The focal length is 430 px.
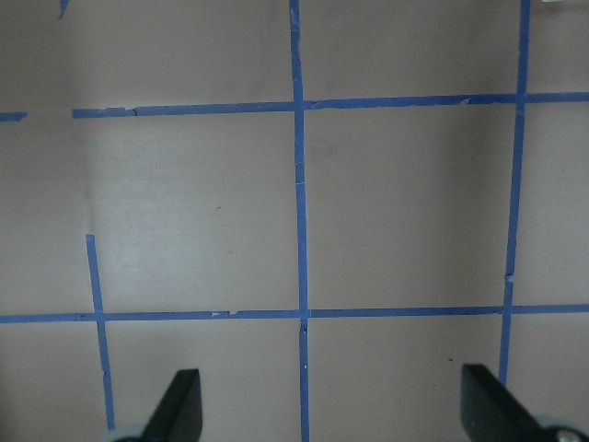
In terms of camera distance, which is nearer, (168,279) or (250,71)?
(250,71)

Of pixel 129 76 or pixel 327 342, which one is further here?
pixel 327 342

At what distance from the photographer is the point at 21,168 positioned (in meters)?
0.484

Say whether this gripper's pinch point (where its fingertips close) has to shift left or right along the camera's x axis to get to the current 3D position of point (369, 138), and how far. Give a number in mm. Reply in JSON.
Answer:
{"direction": "right", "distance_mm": 68}

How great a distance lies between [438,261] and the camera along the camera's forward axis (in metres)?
0.492

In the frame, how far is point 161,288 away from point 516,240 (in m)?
0.414

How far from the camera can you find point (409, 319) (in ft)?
1.664

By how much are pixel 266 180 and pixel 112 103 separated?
0.614 ft

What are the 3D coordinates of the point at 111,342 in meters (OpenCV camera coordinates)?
(-0.226, 0.148, 0.523)

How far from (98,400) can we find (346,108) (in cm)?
46.9

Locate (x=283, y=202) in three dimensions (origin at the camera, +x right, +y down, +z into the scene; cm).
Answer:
(-1.4, -2.1, 48.4)

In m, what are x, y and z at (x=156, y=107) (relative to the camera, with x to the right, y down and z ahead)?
(-0.152, -0.124, 0.467)

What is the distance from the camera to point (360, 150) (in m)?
0.470

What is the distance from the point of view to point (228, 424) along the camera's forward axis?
0.541 metres

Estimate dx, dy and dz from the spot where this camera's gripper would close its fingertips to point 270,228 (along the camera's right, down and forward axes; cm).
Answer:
(-4.2, -4.9, 33.0)

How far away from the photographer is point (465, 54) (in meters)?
0.447

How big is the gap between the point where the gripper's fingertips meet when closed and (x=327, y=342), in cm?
36.7

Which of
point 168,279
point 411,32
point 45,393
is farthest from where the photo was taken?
point 45,393

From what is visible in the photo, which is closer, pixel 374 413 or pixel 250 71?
pixel 250 71

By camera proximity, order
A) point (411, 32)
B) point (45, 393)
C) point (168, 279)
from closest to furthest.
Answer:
point (411, 32) < point (168, 279) < point (45, 393)

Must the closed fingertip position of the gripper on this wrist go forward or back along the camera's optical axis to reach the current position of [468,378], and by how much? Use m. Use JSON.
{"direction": "back", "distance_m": 0.023}

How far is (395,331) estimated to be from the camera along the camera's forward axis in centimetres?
51.1

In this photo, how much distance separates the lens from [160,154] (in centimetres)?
47.7

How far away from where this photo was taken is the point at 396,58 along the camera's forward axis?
1.476ft

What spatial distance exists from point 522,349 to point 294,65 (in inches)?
16.62

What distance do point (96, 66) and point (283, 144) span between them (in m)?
0.218

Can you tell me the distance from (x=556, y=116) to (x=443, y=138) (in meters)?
0.121
